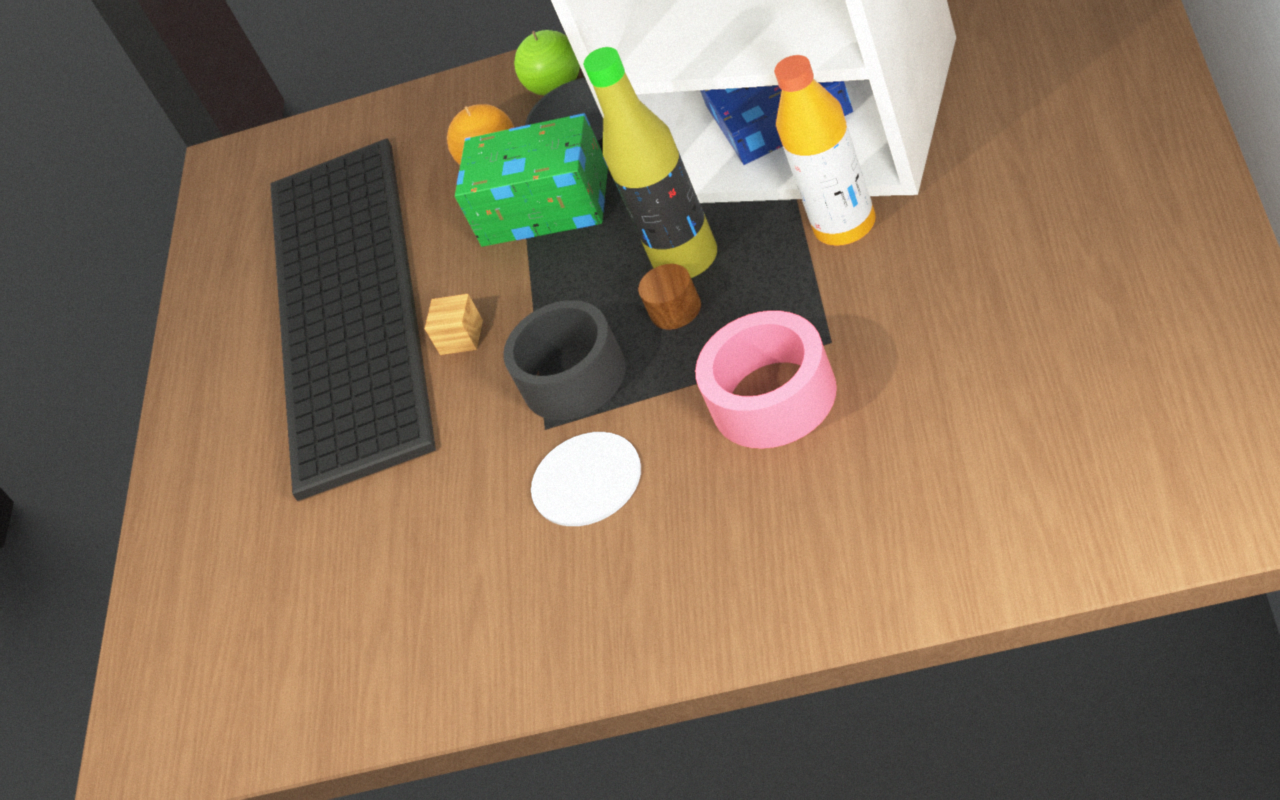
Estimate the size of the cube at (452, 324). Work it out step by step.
Real size ≈ 5.4 cm
Endpoints: (425, 328), (482, 320)
Apparent size = √((482 − 425)² + (328 − 320)²) = 58 px
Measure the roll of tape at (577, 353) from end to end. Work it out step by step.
Real size ≈ 9.1 cm
Endpoints: (516, 384), (613, 336)
Apparent size = √((613 − 516)² + (384 − 336)²) = 108 px
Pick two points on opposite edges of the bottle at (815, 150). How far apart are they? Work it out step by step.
Real size ≈ 5.4 cm
Endpoints: (788, 159), (851, 139)
Apparent size = √((851 − 788)² + (159 − 139)²) = 66 px
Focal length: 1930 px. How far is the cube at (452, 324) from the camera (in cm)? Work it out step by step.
Distance from the camera = focal length × real size / apparent size = 1930 × 5.4 / 58 = 179.7 cm
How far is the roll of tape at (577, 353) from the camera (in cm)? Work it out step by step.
Distance from the camera = focal length × real size / apparent size = 1930 × 9.1 / 108 = 162.6 cm
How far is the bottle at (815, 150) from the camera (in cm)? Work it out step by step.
Distance from the camera = focal length × real size / apparent size = 1930 × 5.4 / 66 = 157.9 cm
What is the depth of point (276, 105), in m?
3.712
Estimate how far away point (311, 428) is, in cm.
170.6
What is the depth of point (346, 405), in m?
1.708
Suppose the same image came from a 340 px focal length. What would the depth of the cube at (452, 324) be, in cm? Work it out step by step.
Distance from the camera = focal length × real size / apparent size = 340 × 5.4 / 58 = 31.7 cm
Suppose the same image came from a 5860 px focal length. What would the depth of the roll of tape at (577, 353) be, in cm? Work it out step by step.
Distance from the camera = focal length × real size / apparent size = 5860 × 9.1 / 108 = 493.8 cm
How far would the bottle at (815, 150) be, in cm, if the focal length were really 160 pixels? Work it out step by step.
Distance from the camera = focal length × real size / apparent size = 160 × 5.4 / 66 = 13.1 cm
